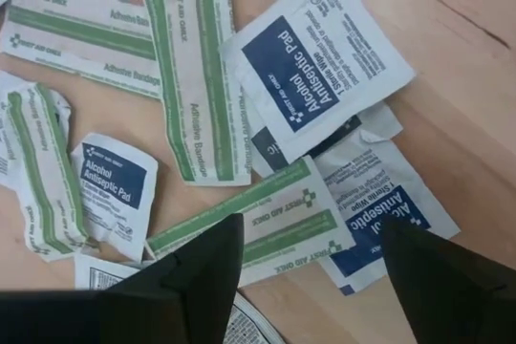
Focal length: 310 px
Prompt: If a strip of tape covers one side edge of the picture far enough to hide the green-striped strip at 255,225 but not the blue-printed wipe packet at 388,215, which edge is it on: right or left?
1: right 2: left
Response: 2

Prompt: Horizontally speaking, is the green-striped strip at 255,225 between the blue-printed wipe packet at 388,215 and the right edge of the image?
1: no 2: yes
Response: 1

